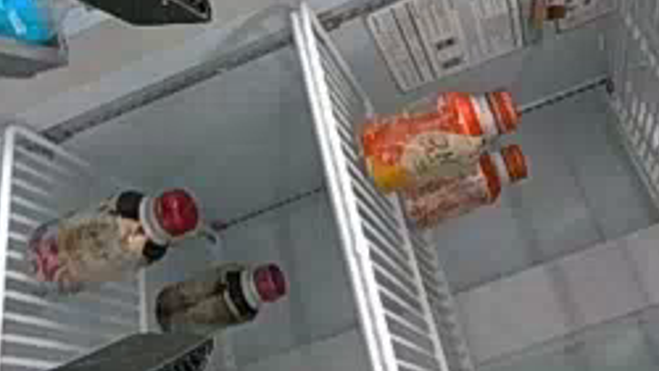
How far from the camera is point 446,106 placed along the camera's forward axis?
444mm

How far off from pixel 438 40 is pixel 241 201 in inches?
13.49

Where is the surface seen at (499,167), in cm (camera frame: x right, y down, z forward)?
(17.1, -1.8, 55.6)

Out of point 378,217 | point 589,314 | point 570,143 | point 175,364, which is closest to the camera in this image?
point 175,364

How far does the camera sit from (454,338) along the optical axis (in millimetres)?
638

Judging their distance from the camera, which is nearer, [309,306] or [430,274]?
[430,274]

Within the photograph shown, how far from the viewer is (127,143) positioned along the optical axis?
0.616 m

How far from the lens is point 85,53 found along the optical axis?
1.646ft

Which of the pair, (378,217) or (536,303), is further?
(536,303)

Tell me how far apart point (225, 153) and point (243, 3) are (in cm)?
22.0

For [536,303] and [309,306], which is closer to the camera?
[536,303]

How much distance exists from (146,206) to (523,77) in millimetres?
424

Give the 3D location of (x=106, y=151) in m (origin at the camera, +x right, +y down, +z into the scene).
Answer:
(-0.222, -0.035, 0.618)

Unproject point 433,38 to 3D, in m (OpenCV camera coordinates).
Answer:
(0.104, -0.146, 0.555)

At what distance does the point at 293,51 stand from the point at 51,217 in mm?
264

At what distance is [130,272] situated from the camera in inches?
19.84

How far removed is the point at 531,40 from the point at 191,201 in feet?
1.237

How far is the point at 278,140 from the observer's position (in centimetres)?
65.9

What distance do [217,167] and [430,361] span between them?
346 mm

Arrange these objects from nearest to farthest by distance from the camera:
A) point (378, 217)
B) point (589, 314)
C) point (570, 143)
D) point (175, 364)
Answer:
point (175, 364)
point (378, 217)
point (589, 314)
point (570, 143)

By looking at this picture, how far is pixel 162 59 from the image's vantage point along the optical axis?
20.49 inches

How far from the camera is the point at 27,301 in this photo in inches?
19.57

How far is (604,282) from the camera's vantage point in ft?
2.000
